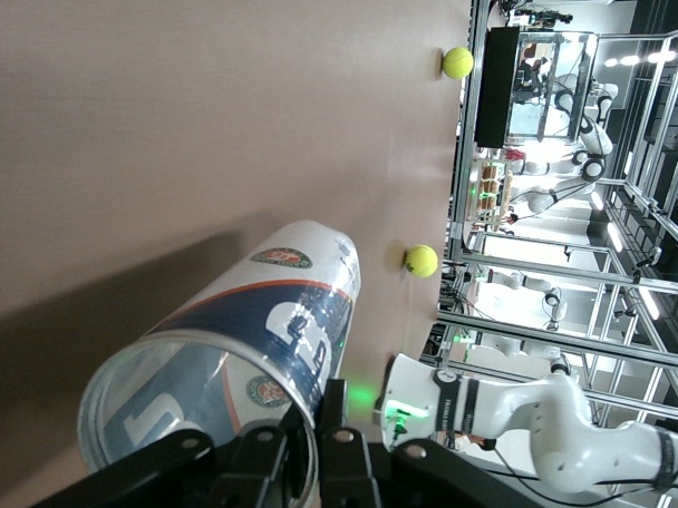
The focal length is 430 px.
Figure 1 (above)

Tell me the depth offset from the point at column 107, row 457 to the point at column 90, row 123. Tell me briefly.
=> Estimated 2.3 in.
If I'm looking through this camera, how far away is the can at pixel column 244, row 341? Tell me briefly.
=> It's 5.0 in away.
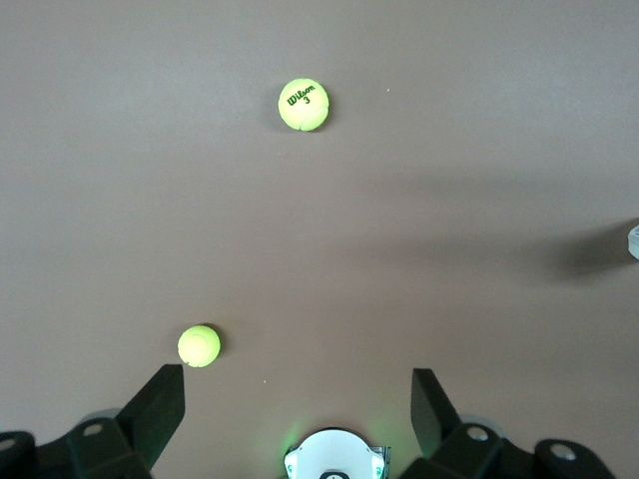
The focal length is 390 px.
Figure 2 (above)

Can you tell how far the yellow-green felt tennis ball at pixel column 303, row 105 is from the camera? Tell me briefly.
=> The camera is 20.1 in from the yellow-green felt tennis ball at pixel column 303, row 105.
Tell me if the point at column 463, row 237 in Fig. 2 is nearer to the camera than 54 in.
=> yes
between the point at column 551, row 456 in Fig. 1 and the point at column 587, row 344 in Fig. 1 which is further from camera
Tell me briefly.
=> That's the point at column 587, row 344 in Fig. 1.
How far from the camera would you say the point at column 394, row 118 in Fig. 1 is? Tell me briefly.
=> That's 25.9 in.
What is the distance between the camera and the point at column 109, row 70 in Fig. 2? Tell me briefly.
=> Close to 22.0 in.
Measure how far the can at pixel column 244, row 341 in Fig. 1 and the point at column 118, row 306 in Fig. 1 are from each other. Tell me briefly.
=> Around 5.2 in, point to point.
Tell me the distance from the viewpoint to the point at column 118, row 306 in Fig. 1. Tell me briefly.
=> 8.9 in.
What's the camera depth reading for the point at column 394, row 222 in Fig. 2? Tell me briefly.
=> 24.1 in, roughly.
